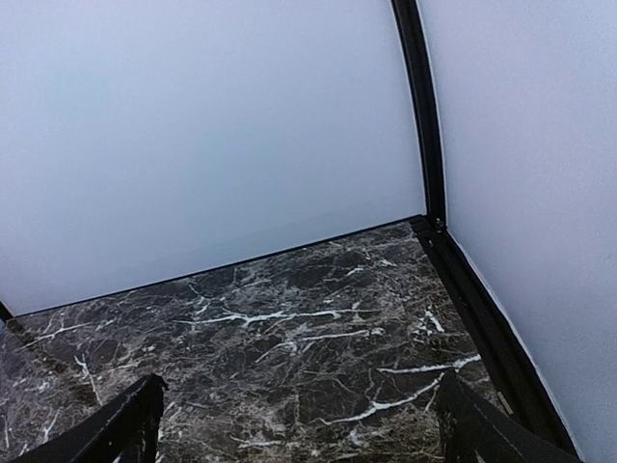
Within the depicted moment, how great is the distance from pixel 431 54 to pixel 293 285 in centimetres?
40.7

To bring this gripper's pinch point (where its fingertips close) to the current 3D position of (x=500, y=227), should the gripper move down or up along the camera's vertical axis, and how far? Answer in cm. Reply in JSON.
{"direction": "up", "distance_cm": 5.8}

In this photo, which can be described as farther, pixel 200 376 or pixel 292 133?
pixel 292 133

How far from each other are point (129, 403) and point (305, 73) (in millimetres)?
487

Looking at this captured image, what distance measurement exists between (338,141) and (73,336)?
2.095 feet

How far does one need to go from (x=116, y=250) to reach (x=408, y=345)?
22.71 inches

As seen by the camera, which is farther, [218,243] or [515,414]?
[218,243]

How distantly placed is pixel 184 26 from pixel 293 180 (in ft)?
1.021

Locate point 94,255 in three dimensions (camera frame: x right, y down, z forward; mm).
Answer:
(-441, 49, 618)

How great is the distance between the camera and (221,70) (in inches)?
17.86

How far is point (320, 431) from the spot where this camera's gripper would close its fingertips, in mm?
257

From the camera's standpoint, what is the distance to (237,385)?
1.233ft

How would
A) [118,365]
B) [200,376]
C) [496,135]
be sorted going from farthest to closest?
[118,365] → [200,376] → [496,135]

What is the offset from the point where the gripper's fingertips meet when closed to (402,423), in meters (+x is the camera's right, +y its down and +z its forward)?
(0.102, 0.138, 0.186)

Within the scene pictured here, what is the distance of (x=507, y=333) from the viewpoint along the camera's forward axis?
1.126ft

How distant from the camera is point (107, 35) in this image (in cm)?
40.3

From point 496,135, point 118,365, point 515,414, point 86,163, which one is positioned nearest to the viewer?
point 515,414

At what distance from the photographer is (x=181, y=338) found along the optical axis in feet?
1.547

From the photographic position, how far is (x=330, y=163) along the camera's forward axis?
0.540m

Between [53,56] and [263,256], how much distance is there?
546 millimetres

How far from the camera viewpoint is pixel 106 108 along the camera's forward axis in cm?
46.7

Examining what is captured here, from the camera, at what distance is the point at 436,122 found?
18.70 inches

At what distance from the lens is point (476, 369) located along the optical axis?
298 millimetres

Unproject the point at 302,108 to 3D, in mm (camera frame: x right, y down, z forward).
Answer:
(4, -192, 490)

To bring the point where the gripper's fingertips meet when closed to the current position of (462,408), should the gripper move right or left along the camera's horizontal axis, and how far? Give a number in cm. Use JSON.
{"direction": "right", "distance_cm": 4.5}

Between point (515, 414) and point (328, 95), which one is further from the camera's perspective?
point (328, 95)

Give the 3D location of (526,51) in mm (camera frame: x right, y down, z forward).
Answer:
(192, -152, 204)
